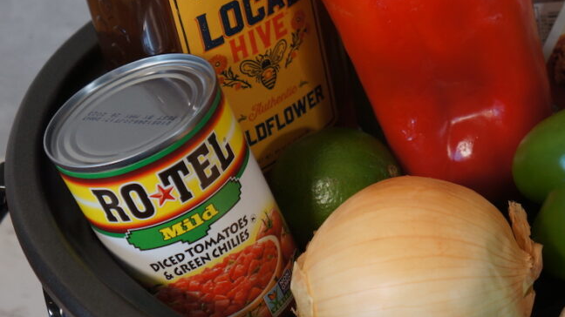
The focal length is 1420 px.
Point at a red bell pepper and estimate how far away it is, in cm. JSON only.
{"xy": [434, 16], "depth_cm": 54.7}
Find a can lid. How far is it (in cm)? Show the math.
Location: (132, 113)
Edge pixels: (47, 154), (215, 74)
Apparent span = √((215 − 47)² + (154 − 74)²) = 186 px
Real span ≈ 6.4 cm
Distance = focal length × real span / apparent span = 1420 × 6.4 / 186 = 48.9 cm
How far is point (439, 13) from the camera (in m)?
0.546
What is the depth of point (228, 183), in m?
0.486
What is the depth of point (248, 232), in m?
0.500
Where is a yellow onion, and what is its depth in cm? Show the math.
Location: (417, 280)
Edge pixels: (294, 293), (541, 270)
Apparent span = √((541 − 294)² + (293 − 270)²) = 248 px
Real span ≈ 8.4 cm
Distance = focal length × real span / apparent span = 1420 × 8.4 / 248 = 48.1 cm
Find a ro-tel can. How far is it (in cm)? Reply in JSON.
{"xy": [178, 191], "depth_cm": 47.1}
